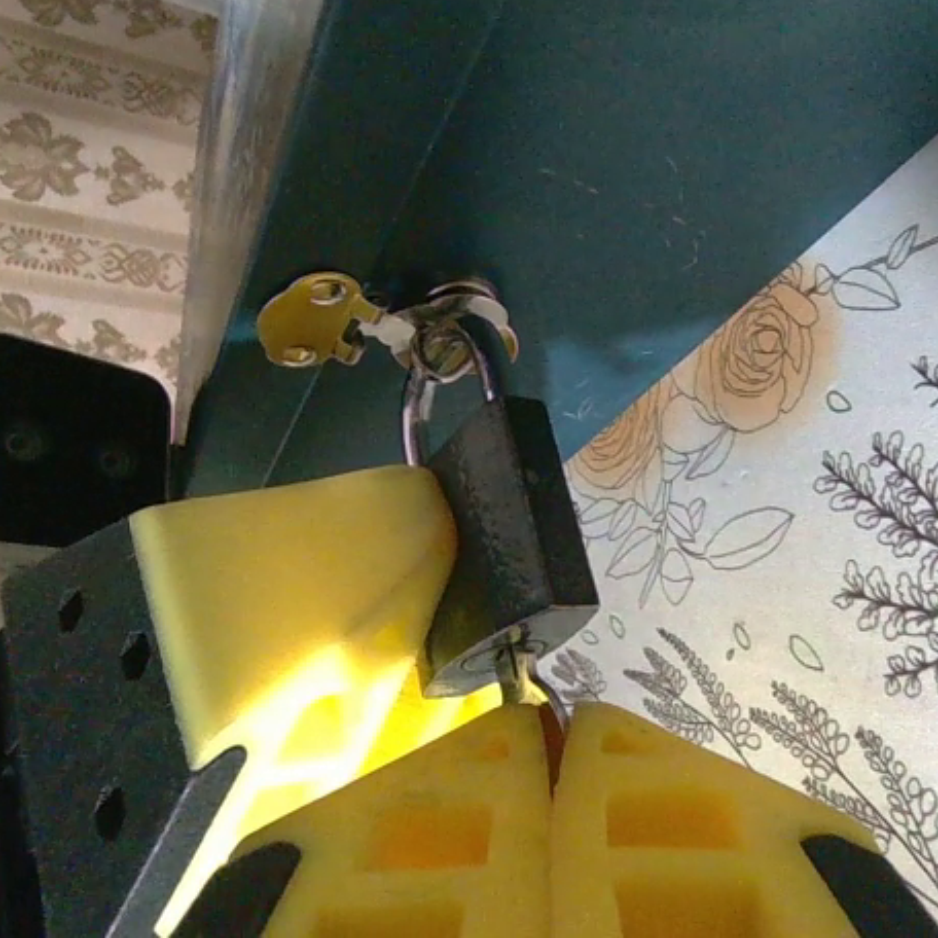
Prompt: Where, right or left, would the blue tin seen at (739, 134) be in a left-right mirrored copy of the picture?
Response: left

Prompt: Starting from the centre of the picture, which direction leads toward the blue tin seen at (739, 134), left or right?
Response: right

